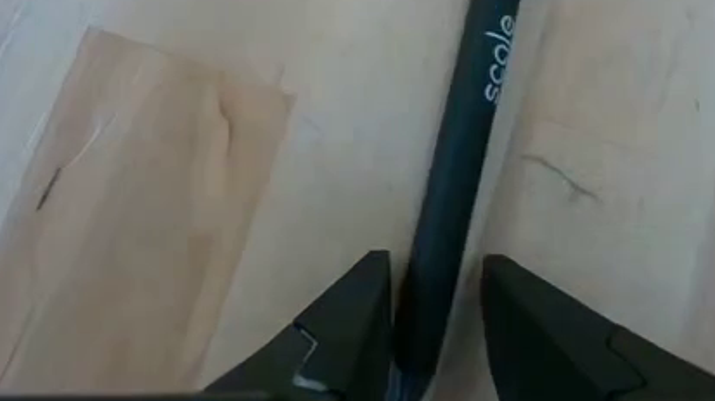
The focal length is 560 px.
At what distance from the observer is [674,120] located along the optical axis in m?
0.103

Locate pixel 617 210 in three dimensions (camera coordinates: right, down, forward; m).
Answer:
(0.048, 0.002, 0.102)

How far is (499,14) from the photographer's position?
0.097 meters

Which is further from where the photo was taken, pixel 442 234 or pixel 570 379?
pixel 442 234

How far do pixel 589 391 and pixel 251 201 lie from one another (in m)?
0.061

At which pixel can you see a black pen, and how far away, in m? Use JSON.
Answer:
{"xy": [468, 125], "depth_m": 0.097}

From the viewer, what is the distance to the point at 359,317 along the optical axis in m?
0.077

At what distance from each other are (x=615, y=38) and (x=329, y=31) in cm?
5.4

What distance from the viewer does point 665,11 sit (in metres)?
0.104

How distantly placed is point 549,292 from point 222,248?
5.4cm

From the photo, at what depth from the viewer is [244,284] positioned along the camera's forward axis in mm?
98

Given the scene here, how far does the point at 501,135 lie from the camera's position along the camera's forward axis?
10.1 centimetres

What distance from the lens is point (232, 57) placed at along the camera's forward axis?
0.099m

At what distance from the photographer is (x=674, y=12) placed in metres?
0.104

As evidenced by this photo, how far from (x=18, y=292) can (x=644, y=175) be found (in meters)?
0.112

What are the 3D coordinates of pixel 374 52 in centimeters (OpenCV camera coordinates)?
(0.3, -2.7, 10.0)
